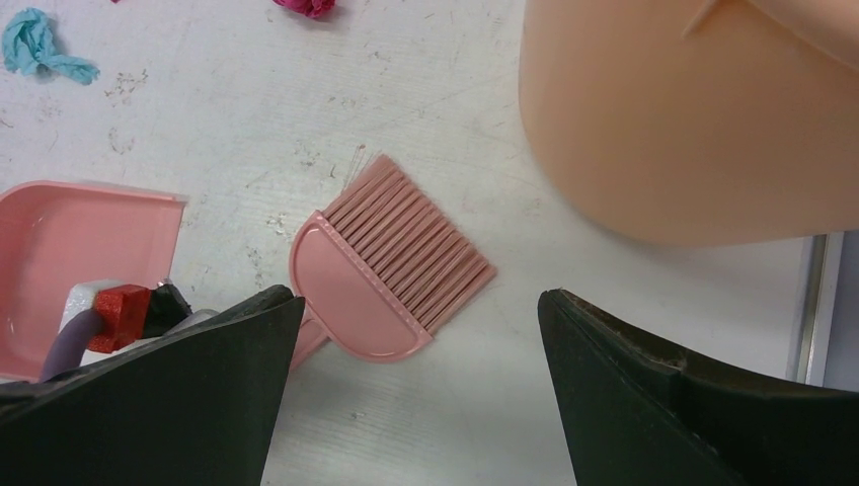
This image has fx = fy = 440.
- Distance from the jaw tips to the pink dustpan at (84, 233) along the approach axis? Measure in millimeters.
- Approx. 139 millimeters.
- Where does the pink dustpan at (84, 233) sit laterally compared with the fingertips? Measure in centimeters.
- Close to 26.0 centimeters left.
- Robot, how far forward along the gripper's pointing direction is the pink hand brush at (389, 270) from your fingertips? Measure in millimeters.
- 103 millimeters from the fingertips.
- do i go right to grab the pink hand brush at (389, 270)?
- No.
